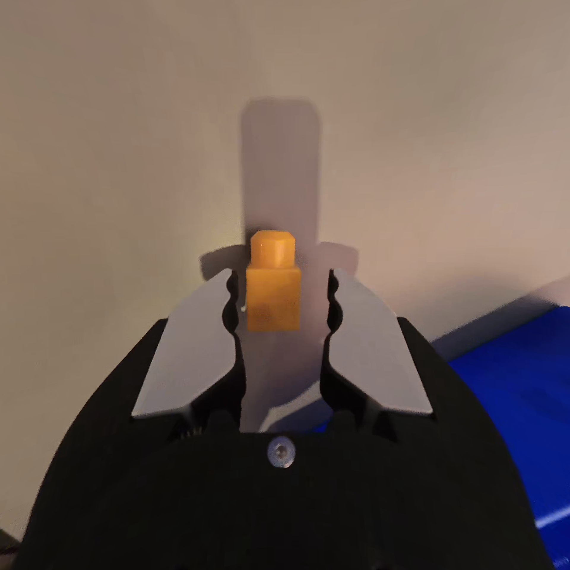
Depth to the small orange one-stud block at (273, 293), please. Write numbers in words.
fourteen centimetres

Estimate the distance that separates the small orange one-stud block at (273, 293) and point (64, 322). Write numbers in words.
fifteen centimetres

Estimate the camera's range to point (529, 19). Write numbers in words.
fourteen centimetres

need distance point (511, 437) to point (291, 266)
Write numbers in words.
fifteen centimetres

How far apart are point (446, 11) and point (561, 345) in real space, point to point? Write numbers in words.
twenty-two centimetres

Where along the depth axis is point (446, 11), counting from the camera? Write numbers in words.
thirteen centimetres

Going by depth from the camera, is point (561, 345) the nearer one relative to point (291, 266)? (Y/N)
N

